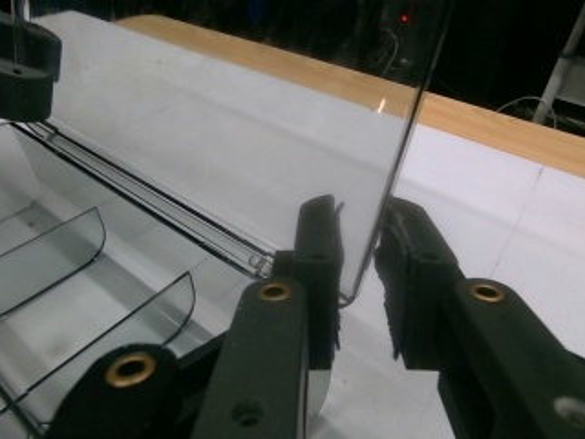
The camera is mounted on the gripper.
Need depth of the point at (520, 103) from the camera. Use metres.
Approximately 1.380 m.
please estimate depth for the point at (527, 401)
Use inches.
The depth is 1.8 in.
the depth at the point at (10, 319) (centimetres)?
15.8 cm.
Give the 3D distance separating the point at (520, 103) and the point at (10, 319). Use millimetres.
~1608 mm
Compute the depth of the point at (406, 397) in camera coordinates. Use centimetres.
That's 13.1 cm.
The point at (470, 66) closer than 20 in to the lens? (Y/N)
N
